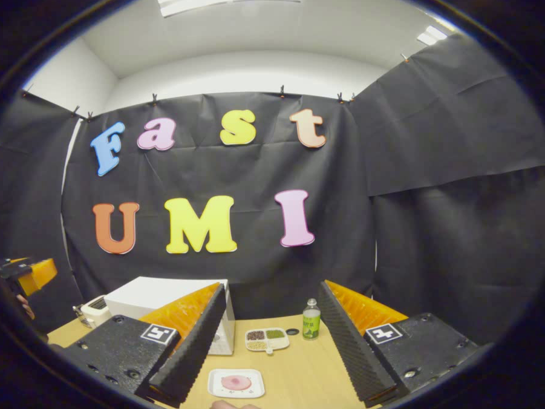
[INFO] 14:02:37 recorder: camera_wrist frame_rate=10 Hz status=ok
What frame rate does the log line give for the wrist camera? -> The log line gives a frame rate of 10 Hz.
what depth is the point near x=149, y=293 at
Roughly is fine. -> 22 inches
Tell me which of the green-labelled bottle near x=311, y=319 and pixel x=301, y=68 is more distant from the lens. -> Pixel x=301, y=68
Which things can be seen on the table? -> The table holds a large white box, a white tray with a pink item on it, a divided dish with small items in it, and a small bottle.
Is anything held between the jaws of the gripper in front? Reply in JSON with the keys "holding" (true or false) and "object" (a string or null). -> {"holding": false, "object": null}
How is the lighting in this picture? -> Bright indoor lighting from overhead
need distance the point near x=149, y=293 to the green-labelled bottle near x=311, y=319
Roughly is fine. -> 24 inches
